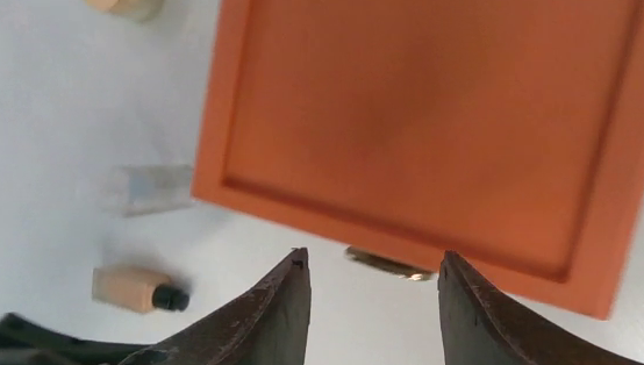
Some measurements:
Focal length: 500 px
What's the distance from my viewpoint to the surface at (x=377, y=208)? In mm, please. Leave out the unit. 177
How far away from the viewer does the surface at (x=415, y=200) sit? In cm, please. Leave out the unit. 17.2
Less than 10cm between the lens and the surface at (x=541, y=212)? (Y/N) N.
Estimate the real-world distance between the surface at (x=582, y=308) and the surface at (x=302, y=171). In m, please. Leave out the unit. 0.107
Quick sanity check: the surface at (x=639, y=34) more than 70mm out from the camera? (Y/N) Y.
